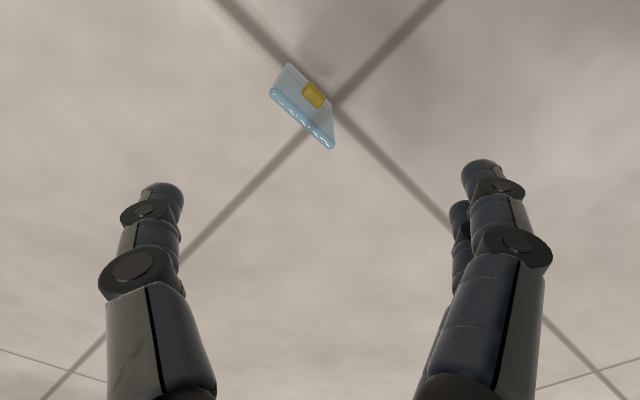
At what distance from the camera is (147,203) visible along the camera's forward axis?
0.102 m

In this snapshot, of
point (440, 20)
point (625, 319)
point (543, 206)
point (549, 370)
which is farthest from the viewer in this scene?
point (549, 370)

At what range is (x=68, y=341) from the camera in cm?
41.0

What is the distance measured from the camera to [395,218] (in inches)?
10.82

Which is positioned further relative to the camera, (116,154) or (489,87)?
(116,154)

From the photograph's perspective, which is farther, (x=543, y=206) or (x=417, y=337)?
(x=417, y=337)

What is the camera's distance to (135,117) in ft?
0.720

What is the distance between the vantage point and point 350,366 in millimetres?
446

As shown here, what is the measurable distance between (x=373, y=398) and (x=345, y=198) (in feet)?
1.473

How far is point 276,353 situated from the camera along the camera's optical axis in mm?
425

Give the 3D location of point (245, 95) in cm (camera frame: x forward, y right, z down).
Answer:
(20.9, -5.5, -7.7)

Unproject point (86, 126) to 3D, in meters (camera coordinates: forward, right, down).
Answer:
(0.224, -0.185, -0.058)

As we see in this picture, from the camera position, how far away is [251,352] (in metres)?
0.424

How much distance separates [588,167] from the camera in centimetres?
24.1

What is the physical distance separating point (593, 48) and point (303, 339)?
0.422 m

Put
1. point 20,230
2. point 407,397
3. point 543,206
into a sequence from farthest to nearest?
point 407,397 > point 20,230 > point 543,206

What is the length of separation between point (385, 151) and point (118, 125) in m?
0.215

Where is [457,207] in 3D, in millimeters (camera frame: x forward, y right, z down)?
(117, 57, 3)

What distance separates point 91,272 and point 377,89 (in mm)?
364

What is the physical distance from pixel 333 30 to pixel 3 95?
24.9 centimetres

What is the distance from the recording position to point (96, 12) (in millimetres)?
181

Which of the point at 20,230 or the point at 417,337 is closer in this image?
the point at 20,230

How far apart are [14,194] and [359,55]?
33.2 cm
